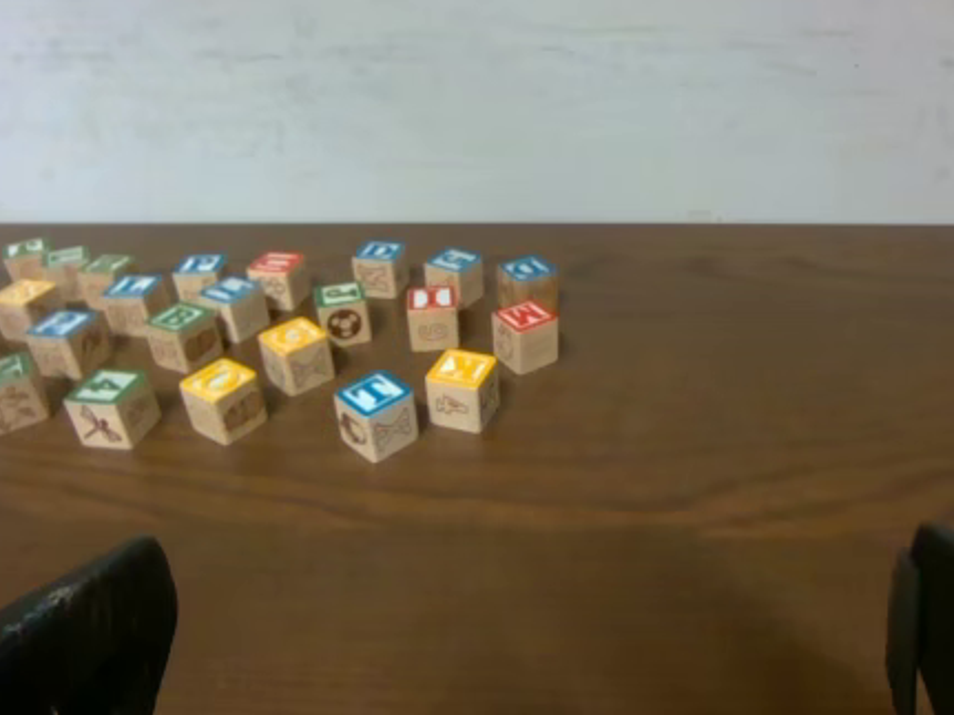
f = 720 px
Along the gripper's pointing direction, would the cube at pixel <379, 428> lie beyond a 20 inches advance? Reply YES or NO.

NO

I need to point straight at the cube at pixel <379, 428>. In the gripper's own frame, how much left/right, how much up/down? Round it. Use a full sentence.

It's 3 inches to the left and 5 inches down in the gripper's frame.

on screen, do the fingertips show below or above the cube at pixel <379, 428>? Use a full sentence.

In the picture, the fingertips are below the cube at pixel <379, 428>.

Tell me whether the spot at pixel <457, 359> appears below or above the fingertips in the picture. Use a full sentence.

In the picture, the spot at pixel <457, 359> is above the fingertips.

